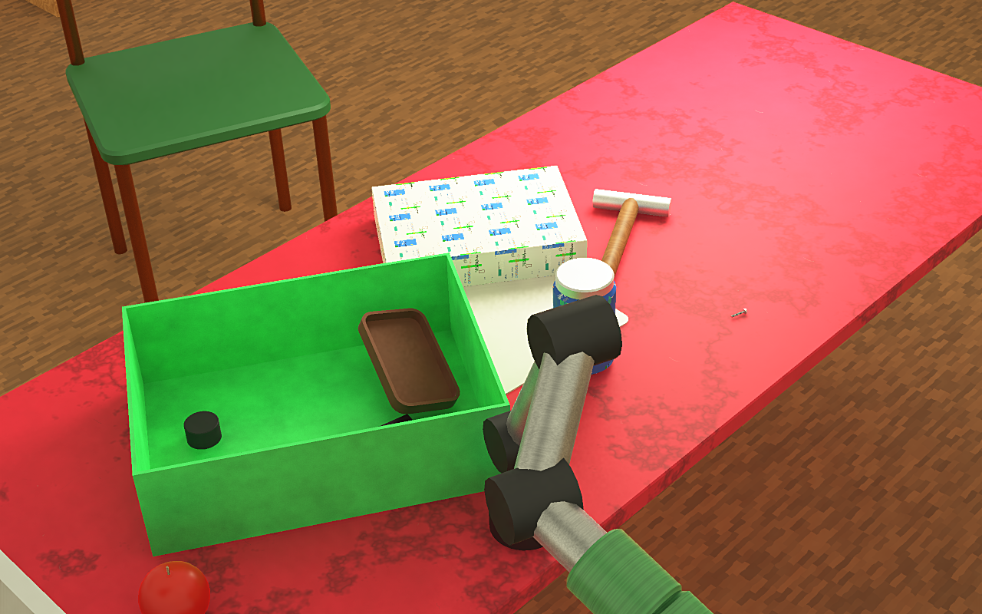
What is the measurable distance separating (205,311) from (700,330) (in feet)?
2.043

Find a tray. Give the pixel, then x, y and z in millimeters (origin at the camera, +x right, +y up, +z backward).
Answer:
(408, 361), at (-100, -65, -1702)

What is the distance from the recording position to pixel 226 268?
3.047 m

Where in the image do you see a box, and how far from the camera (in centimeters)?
(482, 223), 192.2 centimeters

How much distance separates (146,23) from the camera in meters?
4.039

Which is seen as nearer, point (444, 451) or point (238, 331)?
point (444, 451)

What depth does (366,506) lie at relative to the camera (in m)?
1.551

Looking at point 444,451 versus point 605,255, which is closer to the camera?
point 444,451

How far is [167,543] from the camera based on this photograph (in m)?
1.511

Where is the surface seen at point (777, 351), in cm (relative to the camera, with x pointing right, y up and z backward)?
(35.9, -5.5, -176.8)

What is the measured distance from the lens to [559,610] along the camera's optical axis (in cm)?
225.3

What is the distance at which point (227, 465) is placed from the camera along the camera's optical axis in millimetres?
1468

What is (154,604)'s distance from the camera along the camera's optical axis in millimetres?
1397

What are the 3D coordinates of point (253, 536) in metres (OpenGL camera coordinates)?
(-0.259, -0.249, -1.535)

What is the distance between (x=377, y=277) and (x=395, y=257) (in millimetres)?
129

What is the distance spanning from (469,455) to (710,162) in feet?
2.589

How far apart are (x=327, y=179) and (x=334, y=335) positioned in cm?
103.7

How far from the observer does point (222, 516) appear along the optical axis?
150.8cm

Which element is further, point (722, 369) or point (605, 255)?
point (605, 255)
